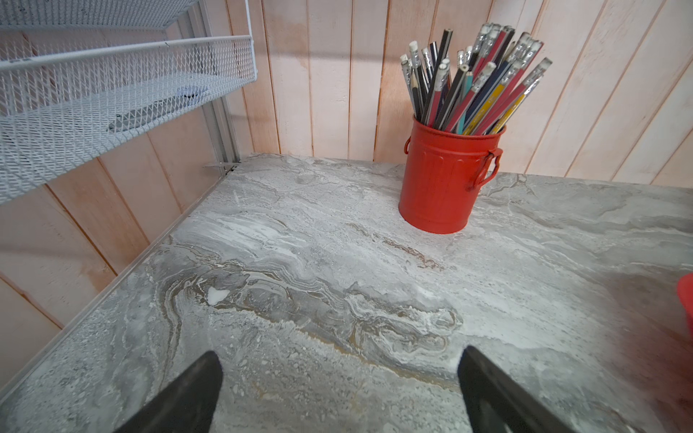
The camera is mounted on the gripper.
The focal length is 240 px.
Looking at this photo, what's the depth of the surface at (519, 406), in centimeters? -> 6.5 centimeters
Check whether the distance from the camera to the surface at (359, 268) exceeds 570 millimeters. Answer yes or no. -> no
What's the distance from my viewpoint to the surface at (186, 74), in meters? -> 0.246 meters
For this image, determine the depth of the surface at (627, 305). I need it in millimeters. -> 230 millimeters
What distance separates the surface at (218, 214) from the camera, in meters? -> 0.329 meters
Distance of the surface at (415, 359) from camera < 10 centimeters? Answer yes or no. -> no
